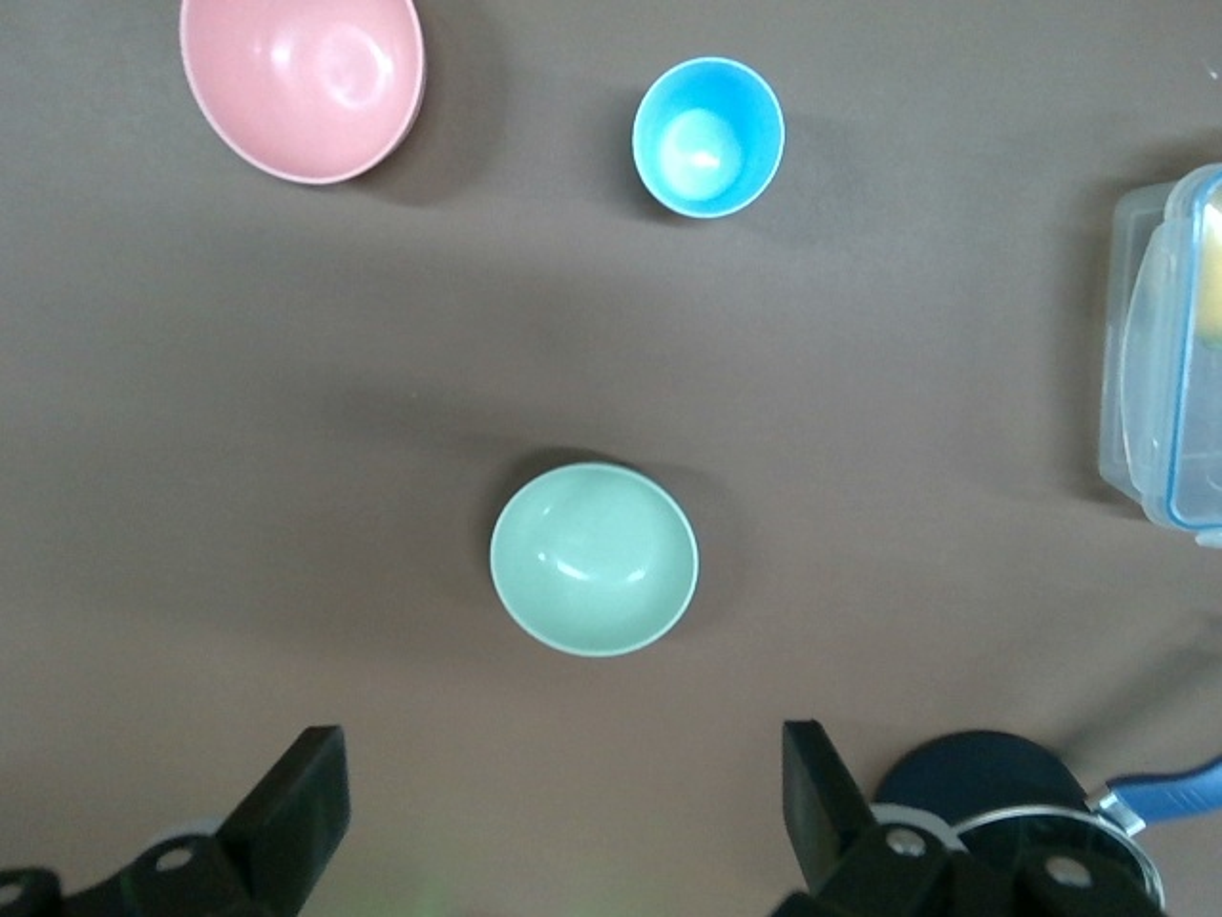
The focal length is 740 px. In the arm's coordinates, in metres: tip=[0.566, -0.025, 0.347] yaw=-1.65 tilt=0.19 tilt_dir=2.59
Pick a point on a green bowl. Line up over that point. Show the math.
Green bowl: at (596, 558)
Going straight down, the gripper lands at: (639, 404)
Offset right in the picture ≈ -0.029 m
Offset up in the picture ≈ -0.111 m
Picture right, in the arm's axes = (cos(yaw), sin(yaw)) = (cos(-1.65), sin(-1.65)) = (-0.079, -0.997)
Picture up, in the arm's axes = (-sin(yaw), cos(yaw)) = (0.997, -0.079)
Move = offset right · picture right + offset up · picture up = -0.029 · (-0.079, -0.997) + (-0.111) · (0.997, -0.079) = (-0.108, 0.038) m
New position = tip + move = (0.566, -0.025) + (-0.108, 0.038) = (0.458, 0.013) m
Length of the move = √((-0.108)² + 0.038²) = 0.114 m
Lined up to begin with (within 0.02 m)? 0.114 ≥ 0.02, so no
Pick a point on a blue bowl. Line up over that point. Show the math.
Blue bowl: at (711, 123)
Going straight down, the gripper lands at: (639, 404)
Offset right in the picture ≈ 0.043 m
Offset up in the picture ≈ 0.171 m
Picture right, in the arm's axes = (cos(yaw), sin(yaw)) = (cos(-1.65), sin(-1.65)) = (-0.079, -0.997)
Picture up, in the arm's axes = (-sin(yaw), cos(yaw)) = (0.997, -0.079)
Move = offset right · picture right + offset up · picture up = 0.043 · (-0.079, -0.997) + 0.171 · (0.997, -0.079) = (0.167, -0.056) m
New position = tip + move = (0.566, -0.025) + (0.167, -0.056) = (0.733, -0.081) m
Length of the move = √(0.167² + (-0.056)²) = 0.176 m
Lined up to begin with (within 0.02 m)? 0.176 ≥ 0.02, so no
